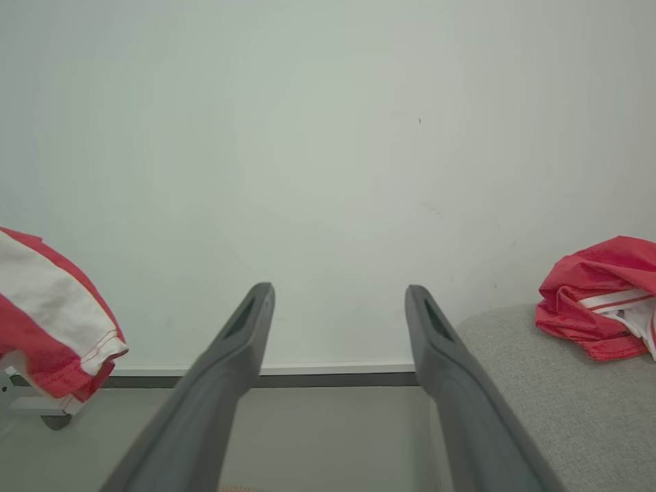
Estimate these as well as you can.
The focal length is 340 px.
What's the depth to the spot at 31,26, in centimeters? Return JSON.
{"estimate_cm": 64}

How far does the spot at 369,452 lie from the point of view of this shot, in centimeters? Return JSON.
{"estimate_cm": 63}

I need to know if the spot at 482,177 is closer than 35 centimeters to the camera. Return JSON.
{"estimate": false}

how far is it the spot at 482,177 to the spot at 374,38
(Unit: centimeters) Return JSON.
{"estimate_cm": 30}

